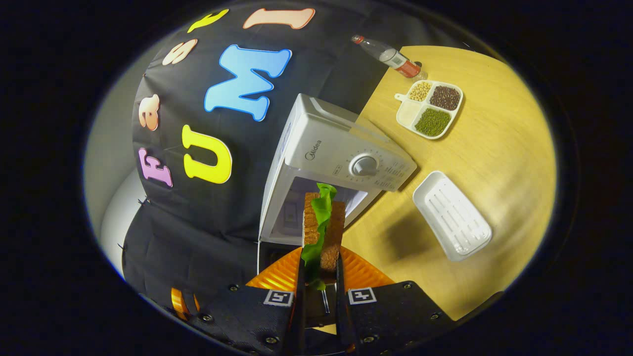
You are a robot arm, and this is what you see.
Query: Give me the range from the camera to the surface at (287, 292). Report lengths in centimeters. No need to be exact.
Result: 6 centimeters.
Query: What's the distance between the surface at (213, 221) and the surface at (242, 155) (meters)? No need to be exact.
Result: 0.54 meters.
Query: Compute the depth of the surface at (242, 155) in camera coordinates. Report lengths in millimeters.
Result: 614 millimeters.
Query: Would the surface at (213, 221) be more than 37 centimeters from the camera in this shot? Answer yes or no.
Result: Yes.
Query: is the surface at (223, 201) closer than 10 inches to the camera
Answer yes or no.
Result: No.
